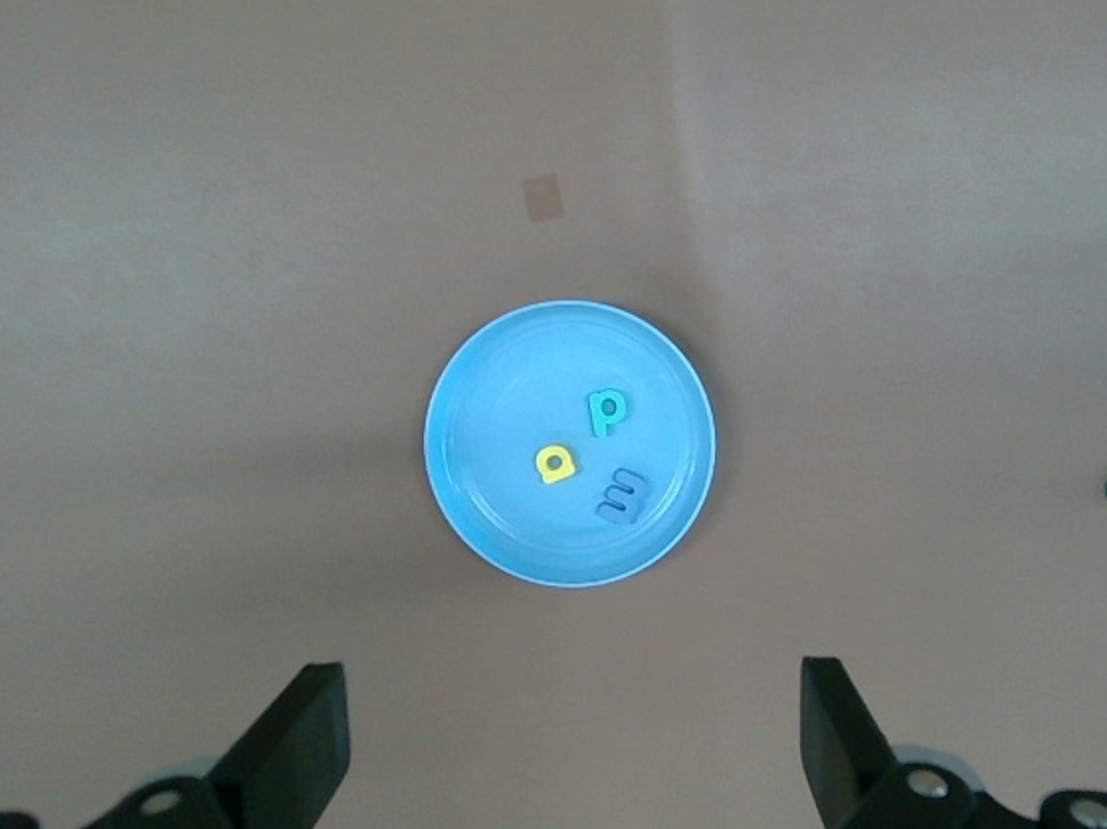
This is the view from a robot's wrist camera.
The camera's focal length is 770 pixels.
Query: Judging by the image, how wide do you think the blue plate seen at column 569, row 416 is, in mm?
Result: 197 millimeters wide.
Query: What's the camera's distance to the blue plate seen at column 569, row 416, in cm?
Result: About 53.8 centimeters from the camera.
